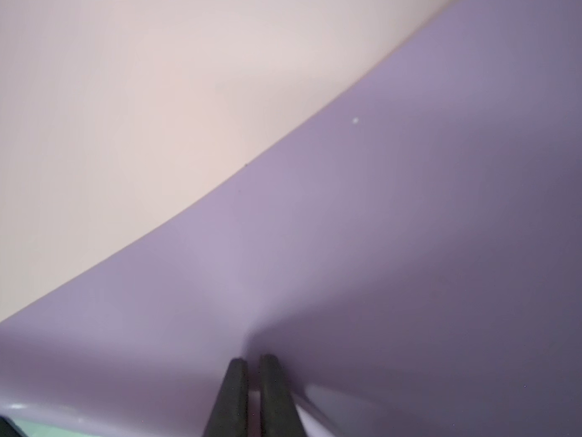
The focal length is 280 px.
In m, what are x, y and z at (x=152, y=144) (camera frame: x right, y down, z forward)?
(-0.045, -0.022, 0.084)

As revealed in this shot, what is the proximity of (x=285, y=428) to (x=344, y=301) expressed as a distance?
3.1 cm

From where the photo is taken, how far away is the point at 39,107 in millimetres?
100

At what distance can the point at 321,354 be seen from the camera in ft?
0.277

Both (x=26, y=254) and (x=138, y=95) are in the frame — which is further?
(x=26, y=254)

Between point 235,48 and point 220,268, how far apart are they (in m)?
0.059

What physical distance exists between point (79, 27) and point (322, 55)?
84 mm

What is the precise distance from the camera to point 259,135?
0.237ft

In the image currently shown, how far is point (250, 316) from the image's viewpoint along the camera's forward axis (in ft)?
0.292

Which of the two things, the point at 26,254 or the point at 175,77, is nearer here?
the point at 175,77

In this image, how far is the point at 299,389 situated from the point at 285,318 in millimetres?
22

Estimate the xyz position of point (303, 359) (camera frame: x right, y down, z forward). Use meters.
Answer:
(0.003, 0.039, 0.087)

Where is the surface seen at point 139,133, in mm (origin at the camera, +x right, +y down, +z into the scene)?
(-50, -26, 85)

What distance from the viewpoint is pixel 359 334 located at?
0.079 m

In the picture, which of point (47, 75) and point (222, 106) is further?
point (47, 75)

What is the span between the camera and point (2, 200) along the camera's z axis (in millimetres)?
128

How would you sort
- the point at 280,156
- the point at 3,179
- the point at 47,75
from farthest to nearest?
the point at 3,179 > the point at 47,75 > the point at 280,156

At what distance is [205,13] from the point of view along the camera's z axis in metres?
0.069

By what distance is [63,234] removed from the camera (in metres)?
0.114

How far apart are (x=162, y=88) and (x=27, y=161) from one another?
0.291 ft

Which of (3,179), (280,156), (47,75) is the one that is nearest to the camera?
(280,156)

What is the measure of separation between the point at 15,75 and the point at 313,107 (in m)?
0.128

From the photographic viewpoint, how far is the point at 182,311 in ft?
0.315
